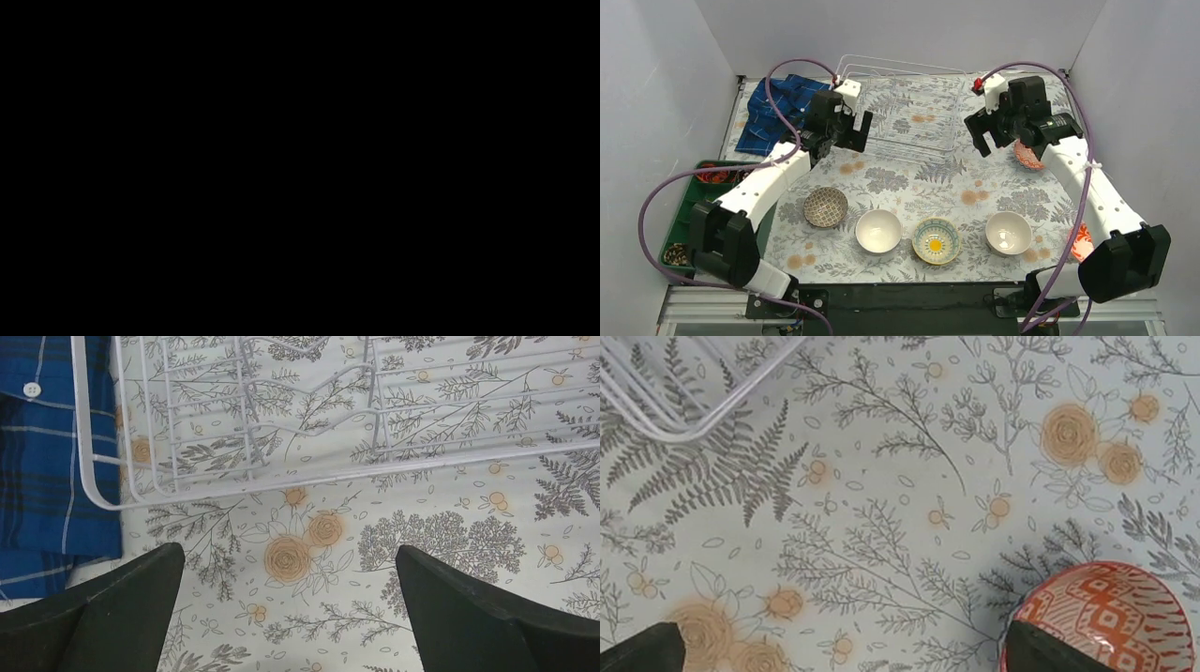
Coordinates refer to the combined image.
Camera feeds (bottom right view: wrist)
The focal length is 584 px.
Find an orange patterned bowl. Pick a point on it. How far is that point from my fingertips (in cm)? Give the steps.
Where the fingertips would meet: pixel (842, 635), depth: about 14.9 cm
Orange patterned bowl: pixel (1107, 628), depth: about 36.8 cm
Forward = object depth - fingertip depth = 36.8 - 14.9 = 21.9 cm
Right of the fingertips: about 16.6 cm
Down from the fingertips: about 2.4 cm
Total distance = sqrt(forward^2 + right^2 + down^2) = sqrt(21.9^2 + 16.6^2 + 2.4^2) = 27.6 cm
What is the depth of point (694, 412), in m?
0.335
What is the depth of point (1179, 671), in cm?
33.7
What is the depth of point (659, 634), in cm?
13.4
